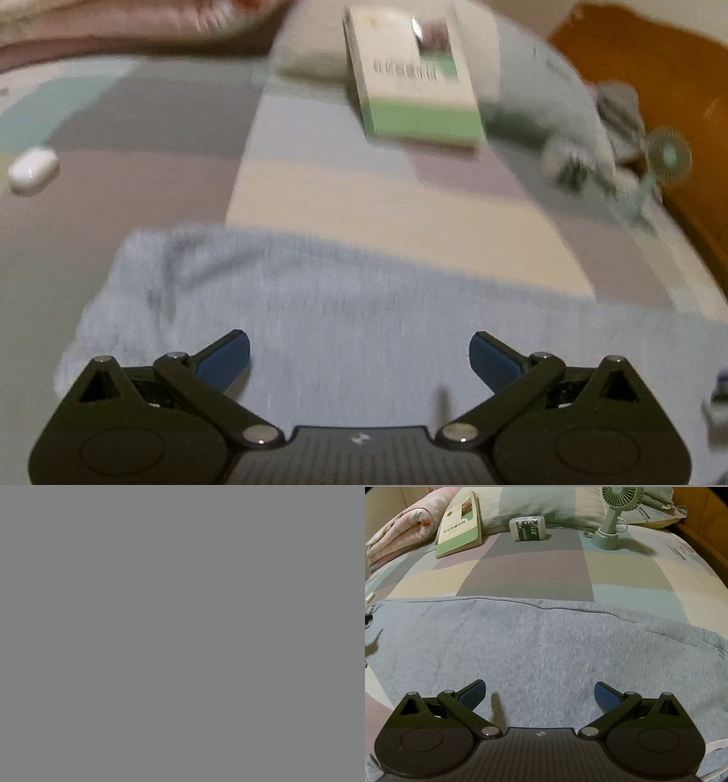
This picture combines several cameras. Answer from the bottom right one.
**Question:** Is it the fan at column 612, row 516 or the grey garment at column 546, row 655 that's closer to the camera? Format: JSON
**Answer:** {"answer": "grey garment"}

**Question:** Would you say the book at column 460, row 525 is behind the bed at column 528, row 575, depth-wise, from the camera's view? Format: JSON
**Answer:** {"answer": true}

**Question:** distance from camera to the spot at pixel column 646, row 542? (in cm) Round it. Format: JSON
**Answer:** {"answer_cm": 36}

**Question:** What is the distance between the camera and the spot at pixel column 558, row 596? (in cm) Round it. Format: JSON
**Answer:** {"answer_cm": 25}

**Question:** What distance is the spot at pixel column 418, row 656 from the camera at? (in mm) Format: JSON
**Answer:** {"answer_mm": 214}

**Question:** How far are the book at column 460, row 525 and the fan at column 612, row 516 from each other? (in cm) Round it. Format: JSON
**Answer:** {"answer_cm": 46}

